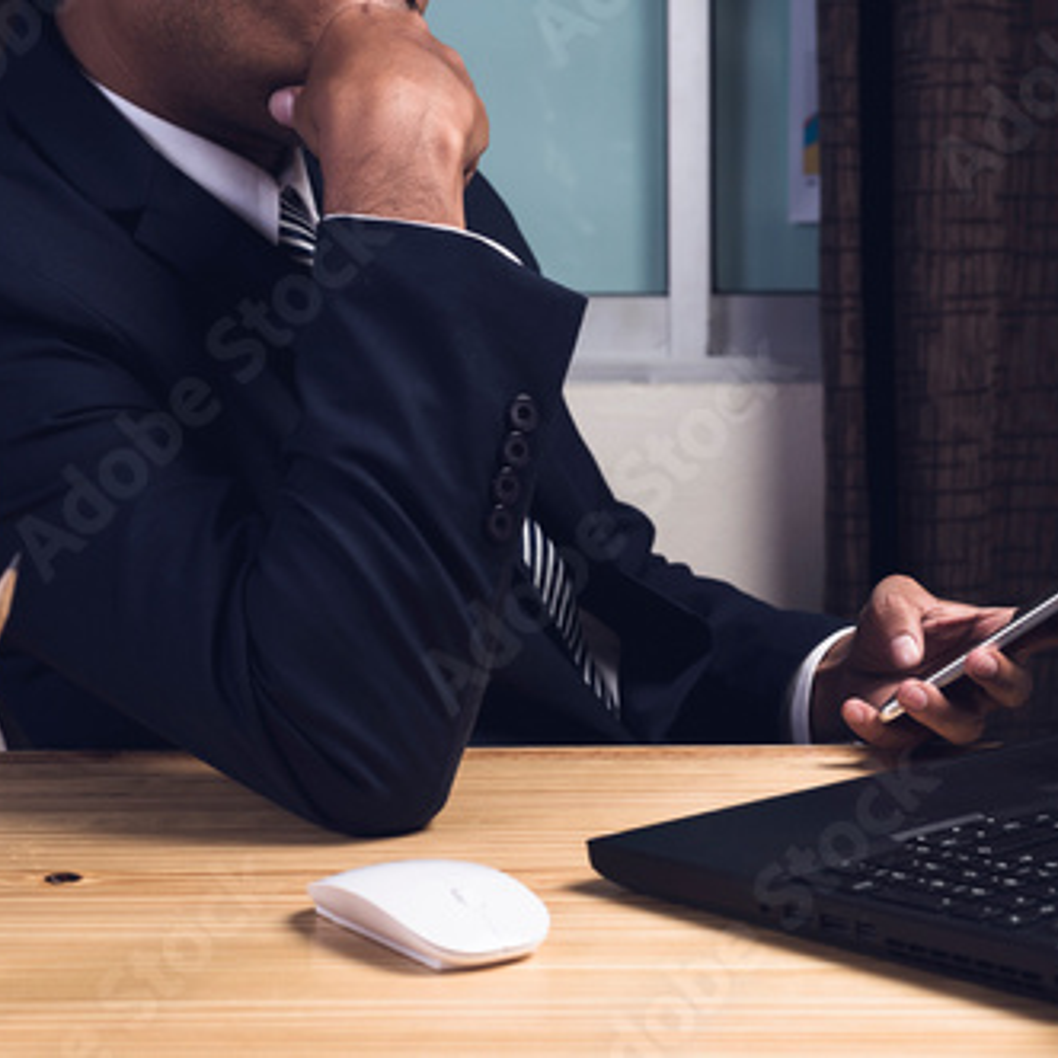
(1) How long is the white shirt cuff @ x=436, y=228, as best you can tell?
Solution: 9.8 centimeters
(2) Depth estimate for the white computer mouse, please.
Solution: 95.3 centimeters
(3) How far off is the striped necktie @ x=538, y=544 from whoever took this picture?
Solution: 152.7 centimeters
